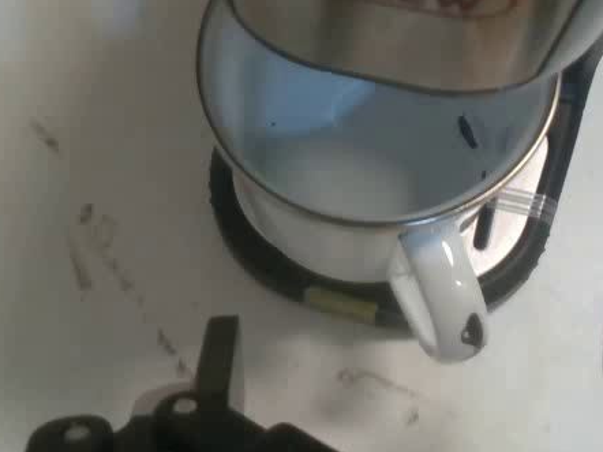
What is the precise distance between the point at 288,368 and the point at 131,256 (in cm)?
6.8

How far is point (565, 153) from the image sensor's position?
0.899 feet

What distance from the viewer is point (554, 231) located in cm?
28.8

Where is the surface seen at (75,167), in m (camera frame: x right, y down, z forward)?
(-0.083, -0.022, 0.300)

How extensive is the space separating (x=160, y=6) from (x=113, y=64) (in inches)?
1.19

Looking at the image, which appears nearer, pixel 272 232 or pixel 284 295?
pixel 272 232

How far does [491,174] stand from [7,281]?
0.587ft

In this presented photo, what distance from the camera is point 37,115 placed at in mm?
307

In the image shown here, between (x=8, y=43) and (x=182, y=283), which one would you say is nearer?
(x=182, y=283)

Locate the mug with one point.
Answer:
(348, 172)

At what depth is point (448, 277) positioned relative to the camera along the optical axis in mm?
201

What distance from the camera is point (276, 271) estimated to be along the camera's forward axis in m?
0.27

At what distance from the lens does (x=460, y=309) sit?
7.91 inches

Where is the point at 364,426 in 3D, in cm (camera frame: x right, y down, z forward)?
(2.0, 6.5, 27.1)

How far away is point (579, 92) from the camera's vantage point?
0.909 feet

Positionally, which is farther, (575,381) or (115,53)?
(115,53)

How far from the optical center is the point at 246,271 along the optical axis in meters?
0.29
